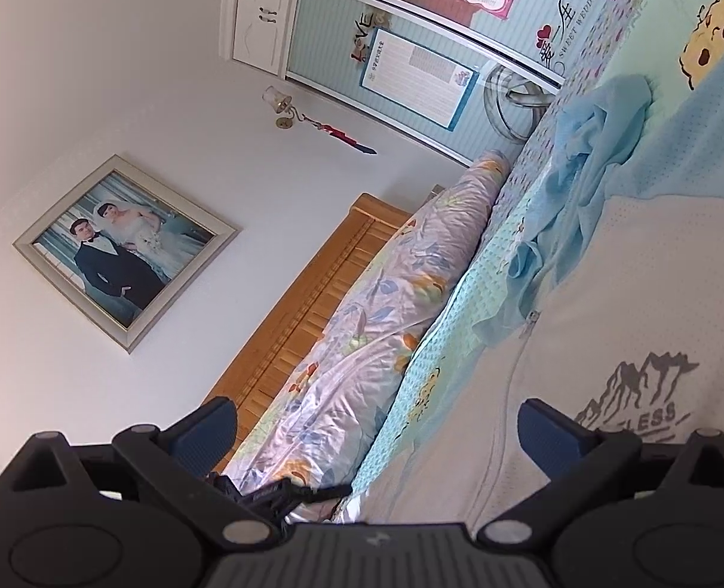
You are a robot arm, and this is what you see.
> Is it pixel <203, 141> or pixel <656, 151> that's closer to the camera?
pixel <656, 151>
> What's the spatial distance between pixel <718, 325> and pixel <656, 151>? Answer in inches.
4.8 in
> Compared with pixel <261, 62>, is pixel <315, 290> closer to the camera?
yep
> What distance is pixel <718, 325> from the camera at? Answer in inches.
3.6 in
